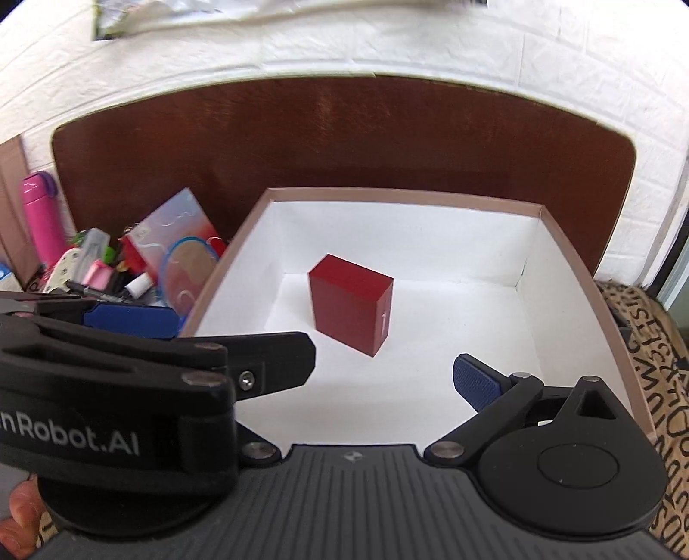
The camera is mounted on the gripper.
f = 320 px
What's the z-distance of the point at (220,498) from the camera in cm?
The depth is 4.2 cm.
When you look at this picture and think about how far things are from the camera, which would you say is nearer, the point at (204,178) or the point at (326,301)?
I'd say the point at (326,301).
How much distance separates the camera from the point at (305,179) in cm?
Approximately 35.3 cm.
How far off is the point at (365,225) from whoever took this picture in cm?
Looks like 34.4 cm.
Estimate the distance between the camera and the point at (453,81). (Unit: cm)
It's about 27.7 cm away.
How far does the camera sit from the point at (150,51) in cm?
Estimated at 26.2 cm.
